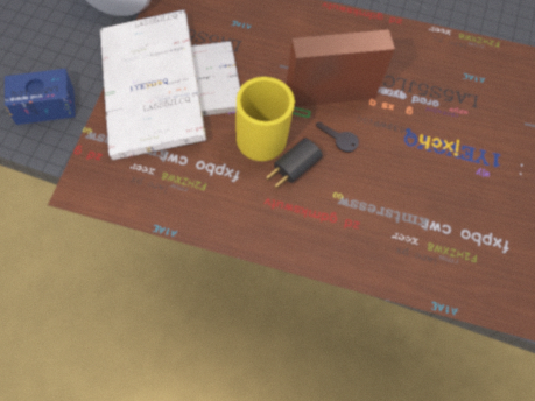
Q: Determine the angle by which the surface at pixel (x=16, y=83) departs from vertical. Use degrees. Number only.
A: 90
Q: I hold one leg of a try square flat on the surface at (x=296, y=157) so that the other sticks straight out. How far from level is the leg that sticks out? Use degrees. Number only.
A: 89
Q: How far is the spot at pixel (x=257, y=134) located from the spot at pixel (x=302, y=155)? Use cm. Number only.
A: 6
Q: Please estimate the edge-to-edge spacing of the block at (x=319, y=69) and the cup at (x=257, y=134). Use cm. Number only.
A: 2
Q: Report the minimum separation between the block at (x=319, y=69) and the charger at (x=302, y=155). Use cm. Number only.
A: 5
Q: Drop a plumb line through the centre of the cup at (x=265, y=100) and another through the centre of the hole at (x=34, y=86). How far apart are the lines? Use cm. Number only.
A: 24
